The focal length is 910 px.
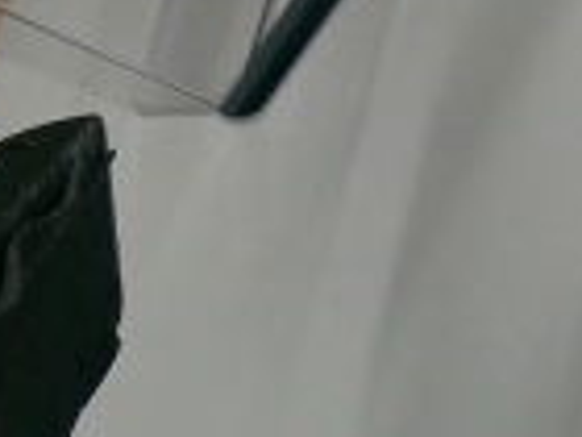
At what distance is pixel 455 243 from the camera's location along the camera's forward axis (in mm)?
162

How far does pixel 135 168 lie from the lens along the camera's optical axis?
0.268m

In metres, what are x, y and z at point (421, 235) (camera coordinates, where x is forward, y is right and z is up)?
(0.168, 0.025, -0.003)

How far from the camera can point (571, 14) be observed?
155mm

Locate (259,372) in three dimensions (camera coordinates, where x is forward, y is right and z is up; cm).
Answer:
(19.5, -0.6, -3.3)

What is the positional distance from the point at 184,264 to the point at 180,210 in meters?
0.016

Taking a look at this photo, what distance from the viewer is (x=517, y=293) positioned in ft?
0.484

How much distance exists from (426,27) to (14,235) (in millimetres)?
119

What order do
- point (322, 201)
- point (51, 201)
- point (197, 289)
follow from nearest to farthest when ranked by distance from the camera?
point (51, 201)
point (322, 201)
point (197, 289)

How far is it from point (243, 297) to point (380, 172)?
0.047 m

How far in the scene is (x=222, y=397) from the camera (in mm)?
203

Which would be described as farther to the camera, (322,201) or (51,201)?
(322,201)

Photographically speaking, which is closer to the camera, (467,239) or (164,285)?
(467,239)

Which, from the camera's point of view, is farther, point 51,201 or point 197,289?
point 197,289

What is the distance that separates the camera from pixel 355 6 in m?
0.206

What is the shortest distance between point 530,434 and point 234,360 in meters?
0.081

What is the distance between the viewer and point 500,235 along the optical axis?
0.504 ft

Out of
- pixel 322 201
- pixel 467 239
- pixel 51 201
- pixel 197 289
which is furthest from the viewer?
pixel 197 289

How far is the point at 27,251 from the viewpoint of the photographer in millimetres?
86

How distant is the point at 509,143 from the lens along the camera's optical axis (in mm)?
158

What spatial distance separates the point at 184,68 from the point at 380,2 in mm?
50

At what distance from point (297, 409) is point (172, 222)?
0.077 metres

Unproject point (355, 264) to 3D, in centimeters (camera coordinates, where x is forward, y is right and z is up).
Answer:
(18.1, 1.3, -0.9)
